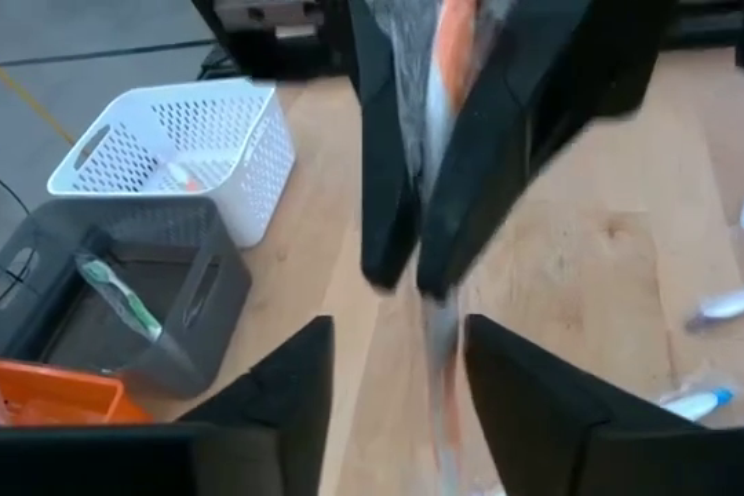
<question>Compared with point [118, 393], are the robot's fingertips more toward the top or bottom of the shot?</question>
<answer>Top.</answer>
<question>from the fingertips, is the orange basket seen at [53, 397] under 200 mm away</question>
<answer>No.</answer>
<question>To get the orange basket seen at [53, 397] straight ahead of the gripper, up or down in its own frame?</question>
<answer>Down.</answer>
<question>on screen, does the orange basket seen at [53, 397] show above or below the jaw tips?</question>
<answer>Below.</answer>
